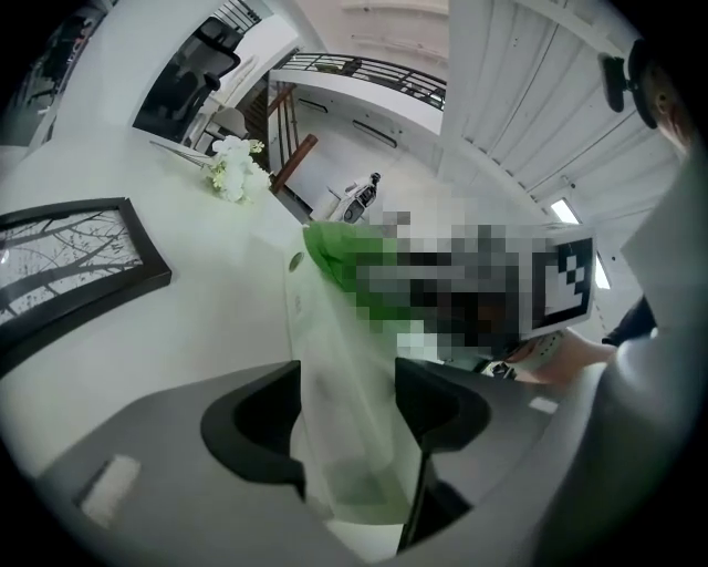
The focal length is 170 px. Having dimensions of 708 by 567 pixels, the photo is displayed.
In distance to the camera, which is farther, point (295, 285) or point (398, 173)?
point (398, 173)

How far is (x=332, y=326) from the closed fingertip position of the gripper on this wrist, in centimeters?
2.9

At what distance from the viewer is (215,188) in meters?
0.243

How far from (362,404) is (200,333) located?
0.115m

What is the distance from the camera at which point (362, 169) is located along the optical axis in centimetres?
333.3

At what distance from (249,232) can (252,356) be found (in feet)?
0.666

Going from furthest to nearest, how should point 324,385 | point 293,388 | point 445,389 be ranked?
point 324,385, point 293,388, point 445,389

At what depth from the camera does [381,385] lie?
9.9cm

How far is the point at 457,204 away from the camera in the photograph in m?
2.890

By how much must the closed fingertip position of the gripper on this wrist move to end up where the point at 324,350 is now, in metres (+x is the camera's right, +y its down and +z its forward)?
(-0.025, -0.003, 0.003)

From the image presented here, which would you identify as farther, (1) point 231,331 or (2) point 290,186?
(2) point 290,186

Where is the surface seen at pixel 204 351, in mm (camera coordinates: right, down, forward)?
(-95, 47, 83)

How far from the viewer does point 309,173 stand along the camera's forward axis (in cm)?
366.6

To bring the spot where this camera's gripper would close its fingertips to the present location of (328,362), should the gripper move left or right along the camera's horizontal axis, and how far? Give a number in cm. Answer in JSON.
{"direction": "left", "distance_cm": 2.2}

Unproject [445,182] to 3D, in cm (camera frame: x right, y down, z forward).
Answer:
(199.6, -203.2, 288.9)

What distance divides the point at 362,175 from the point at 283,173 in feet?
5.596

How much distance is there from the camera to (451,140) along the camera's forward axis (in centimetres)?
174.5

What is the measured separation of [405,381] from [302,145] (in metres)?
3.493

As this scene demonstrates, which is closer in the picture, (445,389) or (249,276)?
(445,389)

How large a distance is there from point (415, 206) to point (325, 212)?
1879 millimetres

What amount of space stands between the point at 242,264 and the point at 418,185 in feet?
12.539

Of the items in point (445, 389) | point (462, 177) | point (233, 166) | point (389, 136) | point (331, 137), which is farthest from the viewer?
point (331, 137)

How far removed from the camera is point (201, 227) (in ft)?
0.521

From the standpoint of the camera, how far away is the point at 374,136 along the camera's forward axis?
2876 mm

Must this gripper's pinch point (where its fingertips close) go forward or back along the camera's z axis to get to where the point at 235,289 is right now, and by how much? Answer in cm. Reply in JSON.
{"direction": "forward", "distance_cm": 3.1}

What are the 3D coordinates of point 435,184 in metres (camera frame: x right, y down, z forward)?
(1.785, -1.981, 2.952)

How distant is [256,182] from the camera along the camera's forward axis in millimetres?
285
